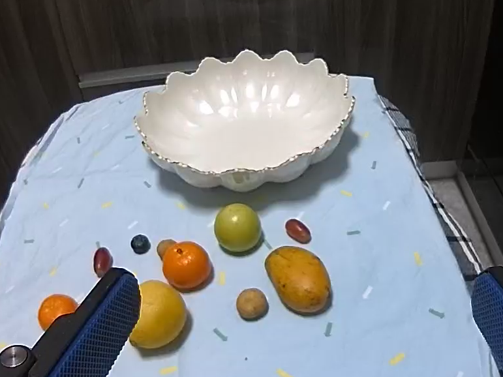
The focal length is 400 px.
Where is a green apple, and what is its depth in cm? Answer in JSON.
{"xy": [235, 228], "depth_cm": 38.6}
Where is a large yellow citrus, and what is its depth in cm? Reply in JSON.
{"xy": [163, 314], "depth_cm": 29.8}
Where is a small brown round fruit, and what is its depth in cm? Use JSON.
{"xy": [250, 305], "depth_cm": 33.2}
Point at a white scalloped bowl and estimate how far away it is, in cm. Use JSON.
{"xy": [243, 122], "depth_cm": 58.5}
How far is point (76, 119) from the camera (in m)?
0.610
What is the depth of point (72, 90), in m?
0.893
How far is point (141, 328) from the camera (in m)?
0.286
